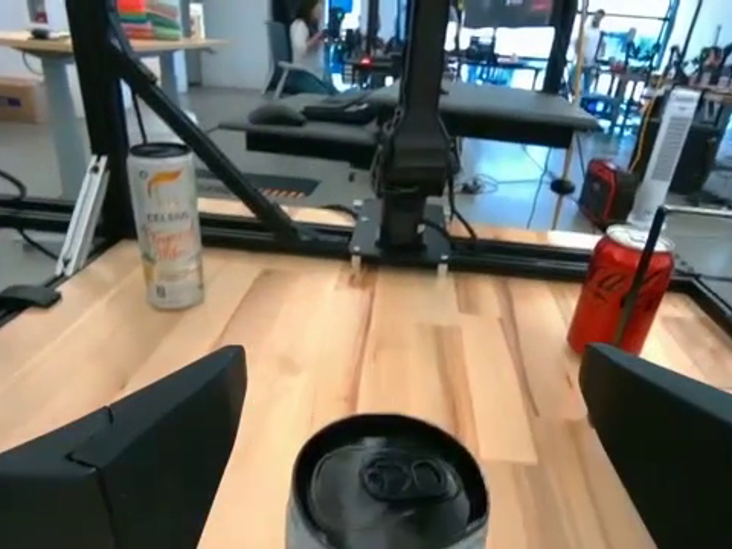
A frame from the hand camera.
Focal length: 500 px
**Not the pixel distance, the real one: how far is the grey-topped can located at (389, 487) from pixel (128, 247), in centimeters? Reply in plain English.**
The estimated distance from pixel (128, 247) to the grey-topped can located at (389, 487) is 58.2 centimeters.

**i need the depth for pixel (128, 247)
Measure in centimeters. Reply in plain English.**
Pixel (128, 247) sits 62.3 centimeters from the camera.

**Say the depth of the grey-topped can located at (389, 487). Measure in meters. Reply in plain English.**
From the lens, the grey-topped can located at (389, 487) is about 0.134 meters away.

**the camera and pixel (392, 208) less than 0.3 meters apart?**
Nope.

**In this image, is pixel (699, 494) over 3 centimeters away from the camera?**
Yep.

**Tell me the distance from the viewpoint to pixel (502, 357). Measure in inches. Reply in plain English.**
The estimated depth of pixel (502, 357) from the camera is 18.2 inches.

